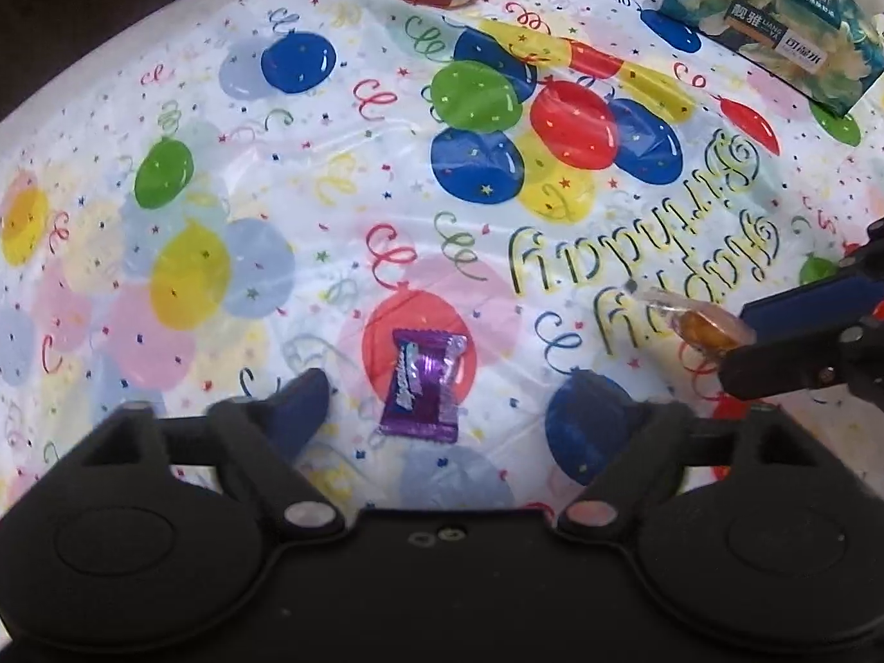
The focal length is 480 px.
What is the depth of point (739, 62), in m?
0.262
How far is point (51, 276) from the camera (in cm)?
18.6
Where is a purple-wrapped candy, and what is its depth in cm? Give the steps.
Position in the image: (422, 406)
Edge pixels: (417, 437), (432, 331)
Size in the image = sqrt((432 - 417)**2 + (437 - 331)**2) = 107 px
Real size ~ 4.1 cm
Distance from the camera = focal length * real size / size in the image = 480 * 4.1 / 107 = 18.4 cm
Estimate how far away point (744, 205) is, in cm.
21.4
